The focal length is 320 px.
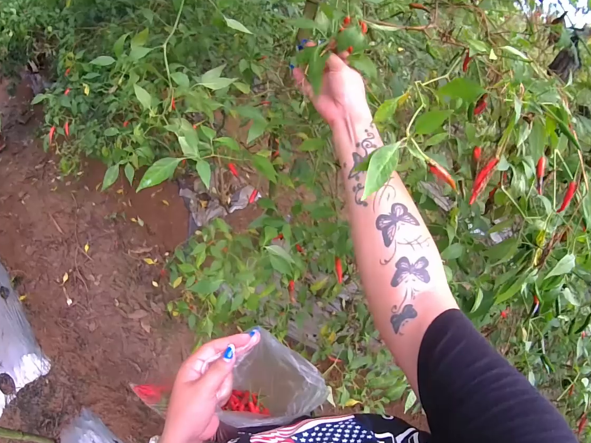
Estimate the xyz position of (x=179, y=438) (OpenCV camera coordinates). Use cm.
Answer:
(-11.1, 21.1, 24.7)

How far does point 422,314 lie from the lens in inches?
10.51

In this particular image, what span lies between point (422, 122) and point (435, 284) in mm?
155

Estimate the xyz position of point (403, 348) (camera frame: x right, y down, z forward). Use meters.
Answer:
(0.103, 0.114, 0.269)

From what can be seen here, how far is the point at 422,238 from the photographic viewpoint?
307mm

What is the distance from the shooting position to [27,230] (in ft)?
4.900

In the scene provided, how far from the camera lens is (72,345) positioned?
44.49 inches

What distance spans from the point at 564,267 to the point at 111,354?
5.169ft

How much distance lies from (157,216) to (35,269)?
78.4 cm

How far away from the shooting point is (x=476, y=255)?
1.531ft

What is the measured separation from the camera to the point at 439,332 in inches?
9.40

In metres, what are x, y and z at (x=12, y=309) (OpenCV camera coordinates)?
(-1.359, 0.384, 1.058)

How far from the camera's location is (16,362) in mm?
894

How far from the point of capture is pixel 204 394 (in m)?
0.269

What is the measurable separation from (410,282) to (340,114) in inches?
8.21

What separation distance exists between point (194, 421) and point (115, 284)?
57.23 inches

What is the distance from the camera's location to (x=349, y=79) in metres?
0.362
